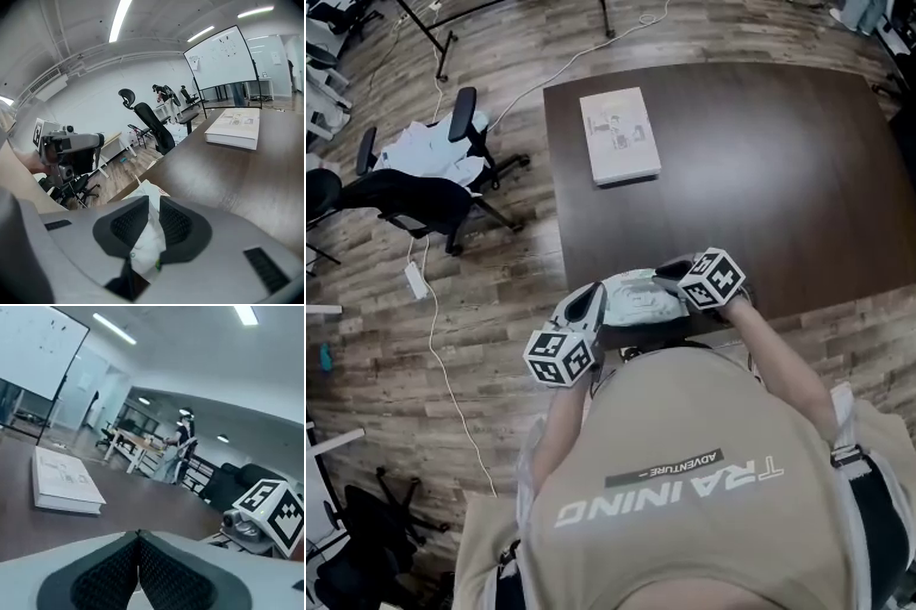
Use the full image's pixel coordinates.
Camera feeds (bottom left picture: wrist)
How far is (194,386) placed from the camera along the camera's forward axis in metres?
3.723

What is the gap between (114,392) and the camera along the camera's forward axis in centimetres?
502.7

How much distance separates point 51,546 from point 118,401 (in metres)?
5.099

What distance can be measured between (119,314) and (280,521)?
534.5cm

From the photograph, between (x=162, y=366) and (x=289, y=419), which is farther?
(x=162, y=366)

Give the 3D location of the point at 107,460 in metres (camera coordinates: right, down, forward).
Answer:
(-0.944, 0.056, 3.698)

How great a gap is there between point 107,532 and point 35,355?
6.072 feet

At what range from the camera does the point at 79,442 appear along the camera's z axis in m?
3.816

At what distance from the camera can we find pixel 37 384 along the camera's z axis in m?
1.487

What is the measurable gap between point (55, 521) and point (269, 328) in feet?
13.025

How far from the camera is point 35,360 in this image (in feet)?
4.511

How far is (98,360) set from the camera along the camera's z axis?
436.1cm

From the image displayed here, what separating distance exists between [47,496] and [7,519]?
99 millimetres

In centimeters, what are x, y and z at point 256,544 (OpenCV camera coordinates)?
(12.4, 10.2, 18.6)

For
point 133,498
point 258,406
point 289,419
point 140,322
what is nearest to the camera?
point 133,498

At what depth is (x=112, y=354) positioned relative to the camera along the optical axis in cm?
445.2

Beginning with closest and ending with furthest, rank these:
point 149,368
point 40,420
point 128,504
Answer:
point 128,504 → point 40,420 → point 149,368

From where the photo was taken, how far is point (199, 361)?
3720 millimetres

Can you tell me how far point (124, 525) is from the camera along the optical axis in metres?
0.466

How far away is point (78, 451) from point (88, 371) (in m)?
2.532

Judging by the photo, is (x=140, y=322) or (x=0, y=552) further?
(x=140, y=322)

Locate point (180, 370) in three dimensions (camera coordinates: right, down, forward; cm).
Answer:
(73.1, -216.5, 409.8)

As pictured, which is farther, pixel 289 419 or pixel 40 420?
pixel 40 420
